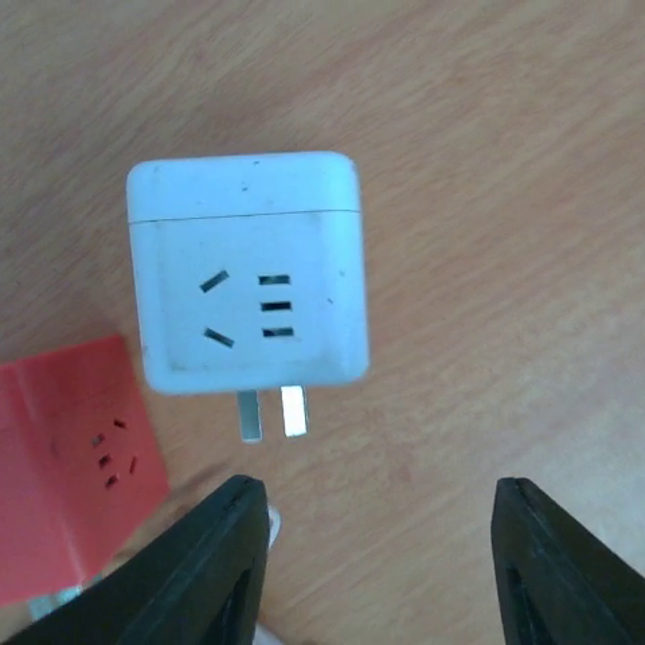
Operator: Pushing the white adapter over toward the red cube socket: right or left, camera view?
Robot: Left
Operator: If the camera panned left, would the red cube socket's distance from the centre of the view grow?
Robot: No
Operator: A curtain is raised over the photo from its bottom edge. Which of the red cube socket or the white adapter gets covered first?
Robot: The red cube socket
